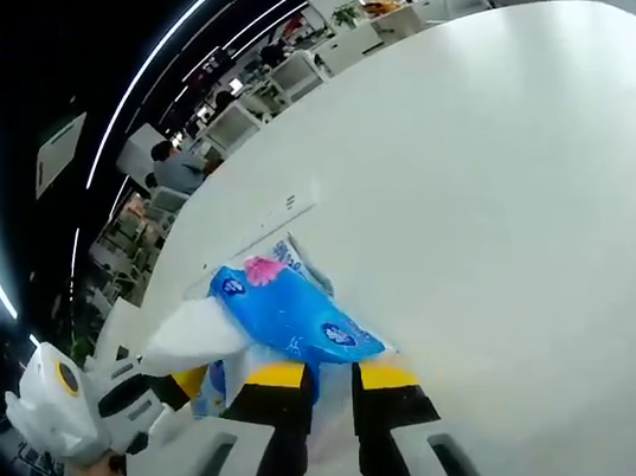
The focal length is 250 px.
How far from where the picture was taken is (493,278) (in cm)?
12.9

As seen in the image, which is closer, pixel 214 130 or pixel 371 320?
pixel 371 320

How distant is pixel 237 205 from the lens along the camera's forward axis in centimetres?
50.4

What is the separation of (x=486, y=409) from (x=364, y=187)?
0.762ft

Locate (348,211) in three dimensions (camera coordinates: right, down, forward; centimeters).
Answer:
(3.2, -2.8, 25.7)

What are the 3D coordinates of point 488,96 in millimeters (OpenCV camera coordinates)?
(207, -179, 219)

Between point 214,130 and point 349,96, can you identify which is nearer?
point 349,96

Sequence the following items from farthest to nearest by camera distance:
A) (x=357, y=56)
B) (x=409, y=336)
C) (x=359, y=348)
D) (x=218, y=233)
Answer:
(x=357, y=56), (x=218, y=233), (x=409, y=336), (x=359, y=348)

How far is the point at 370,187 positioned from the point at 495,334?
18.9cm

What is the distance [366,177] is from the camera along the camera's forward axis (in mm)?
272

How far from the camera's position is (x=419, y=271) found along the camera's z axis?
0.167m

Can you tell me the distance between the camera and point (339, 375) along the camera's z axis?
155 millimetres

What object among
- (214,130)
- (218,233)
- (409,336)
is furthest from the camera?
(214,130)

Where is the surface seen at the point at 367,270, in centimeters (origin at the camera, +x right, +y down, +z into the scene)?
(4.0, 2.6, 19.9)

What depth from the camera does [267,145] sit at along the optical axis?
659 mm

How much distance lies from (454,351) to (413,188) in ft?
0.485

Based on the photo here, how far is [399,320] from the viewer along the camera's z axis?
15.7 cm

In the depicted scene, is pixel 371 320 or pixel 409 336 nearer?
pixel 409 336

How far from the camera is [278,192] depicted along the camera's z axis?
0.397 meters

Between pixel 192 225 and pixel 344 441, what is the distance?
0.736 m

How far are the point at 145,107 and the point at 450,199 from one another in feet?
18.573

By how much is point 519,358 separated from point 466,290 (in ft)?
0.189

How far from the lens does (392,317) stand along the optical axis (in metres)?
0.161
